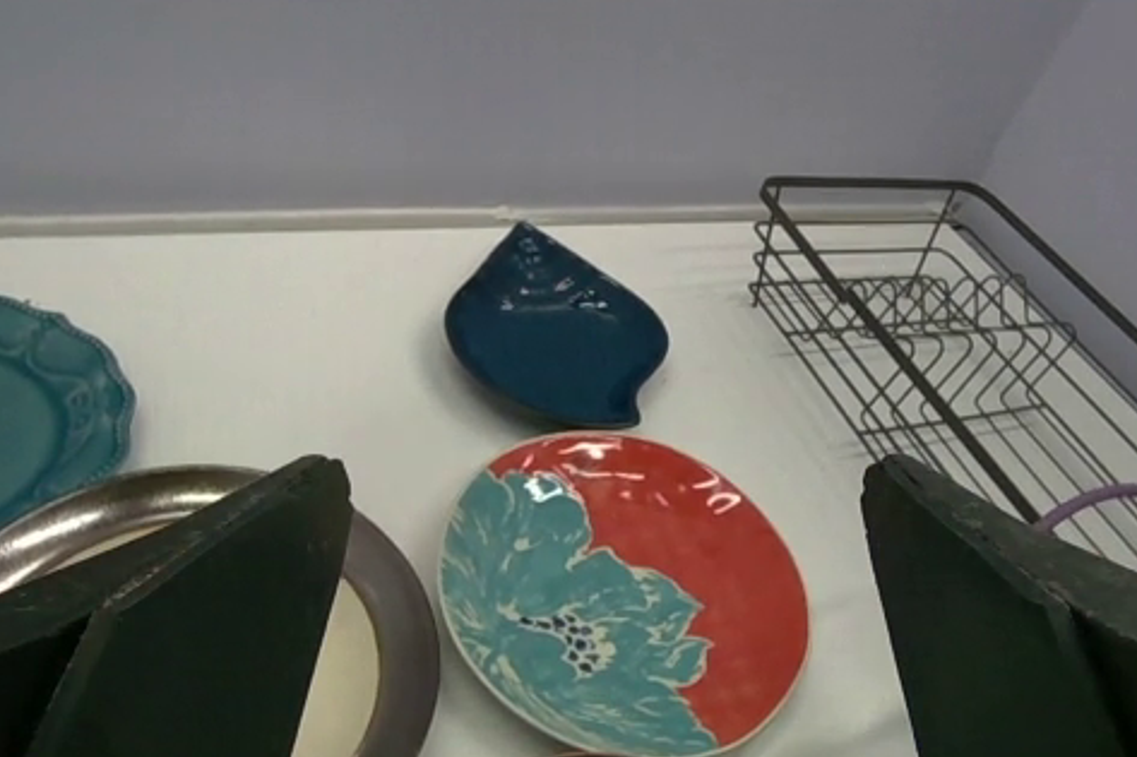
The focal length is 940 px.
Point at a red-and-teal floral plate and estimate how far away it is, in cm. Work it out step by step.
Pixel: (621, 594)
Opposite edges: (454, 513), (794, 682)
Apparent size = sqrt((794 - 454)^2 + (682 - 513)^2) = 380 px
Real size ≈ 20.8 cm
Distance from the camera = focal length * real size / apparent size = 940 * 20.8 / 380 = 51.5 cm
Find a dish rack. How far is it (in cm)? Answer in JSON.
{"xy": [967, 354], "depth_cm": 84.0}
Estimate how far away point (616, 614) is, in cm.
52.6
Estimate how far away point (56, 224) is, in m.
0.639
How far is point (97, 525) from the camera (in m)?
0.451
